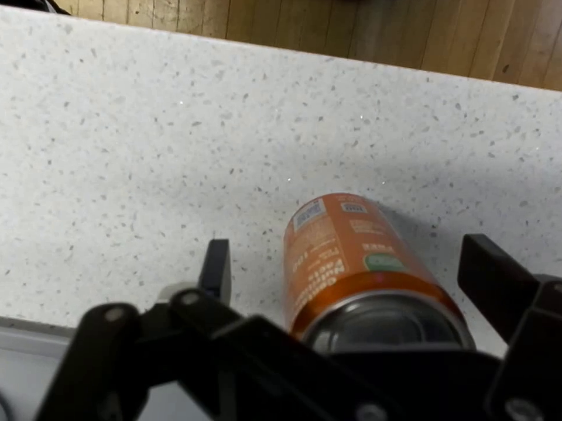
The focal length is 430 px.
[request] How far from the camera would you say the orange can at pixel (349, 251) is? Use a full sentence.
[reply] The distance between the lens and the orange can at pixel (349, 251) is 15 centimeters.
[request] Determine the distance from the point at (312, 248) to the point at (236, 51). Use a full sentence.
[reply] The straight-line distance between the point at (312, 248) and the point at (236, 51) is 10 centimeters.
[request] Need depth of the point at (324, 127) from the camera. Use a full sentence.
[reply] The point at (324, 127) has a depth from the camera of 21 centimeters.
[request] Depth of the point at (239, 326) from the viewer? Use a full sentence.
[reply] In camera coordinates, the point at (239, 326) has a depth of 9 centimeters.
[request] How far is the point at (459, 68) from where the picture was taken? Use a full sentence.
[reply] The image puts the point at (459, 68) at a depth of 104 centimeters.
[request] Where along the depth axis is the point at (95, 321), counting from the camera? Use a full sentence.
[reply] The distance from the camera to the point at (95, 321) is 10 centimeters.
